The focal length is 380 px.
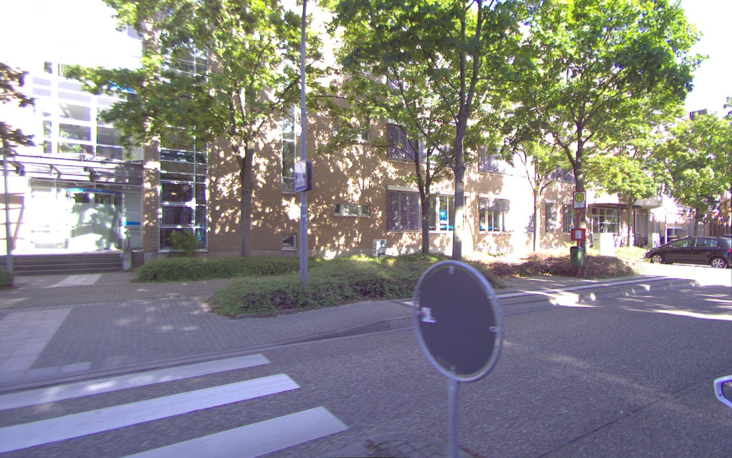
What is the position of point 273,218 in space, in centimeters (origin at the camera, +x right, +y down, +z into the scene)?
(-449, -60, 1764)

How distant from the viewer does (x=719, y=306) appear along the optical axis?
8.20 meters

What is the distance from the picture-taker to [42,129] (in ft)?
61.7

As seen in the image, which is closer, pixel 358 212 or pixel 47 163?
pixel 47 163

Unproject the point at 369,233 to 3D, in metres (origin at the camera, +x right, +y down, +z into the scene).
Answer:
(0.03, 0.08, 21.05)

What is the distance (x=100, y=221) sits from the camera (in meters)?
17.9

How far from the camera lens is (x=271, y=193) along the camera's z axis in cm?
1764

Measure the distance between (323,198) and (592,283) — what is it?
1268 cm

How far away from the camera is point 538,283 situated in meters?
11.0

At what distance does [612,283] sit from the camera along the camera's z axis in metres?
11.2

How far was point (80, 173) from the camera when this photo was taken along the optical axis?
17.7 metres

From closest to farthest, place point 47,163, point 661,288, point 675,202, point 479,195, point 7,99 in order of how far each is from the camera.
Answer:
point 7,99, point 661,288, point 47,163, point 479,195, point 675,202

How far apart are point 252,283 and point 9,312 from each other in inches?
169

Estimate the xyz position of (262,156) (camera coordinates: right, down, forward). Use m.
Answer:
(-4.92, -3.35, 17.40)

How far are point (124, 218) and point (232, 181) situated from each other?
7205 mm

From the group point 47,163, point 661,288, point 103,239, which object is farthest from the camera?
point 103,239

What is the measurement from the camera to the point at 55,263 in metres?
13.3

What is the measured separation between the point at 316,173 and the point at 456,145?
1002 centimetres

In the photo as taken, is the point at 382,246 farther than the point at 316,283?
Yes

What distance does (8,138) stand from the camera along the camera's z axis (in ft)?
22.0

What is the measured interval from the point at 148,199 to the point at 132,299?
27.2 ft

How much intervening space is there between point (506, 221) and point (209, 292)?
22709mm

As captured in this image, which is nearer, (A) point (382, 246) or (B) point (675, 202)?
(A) point (382, 246)
